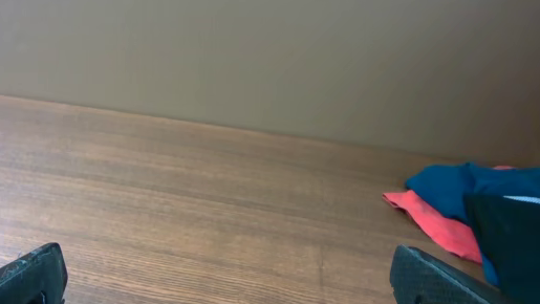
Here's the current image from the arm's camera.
[request] Tool tip moves 10 cm along its heading. Still short of the red garment near (452,234) afterwards?
[reply] yes
[request] Looking at this frame, should the TCP go left to align with the black garment near (524,231)?
[reply] no
[request] distance left right from fingers to the red garment near (452,234) in centimeters?
[reply] Something like 25.2 cm to the right.
[request] How far away along the pointing direction is the black garment near (524,231) from the gripper fingertips in centimeters?
[reply] 20.6 cm or so.
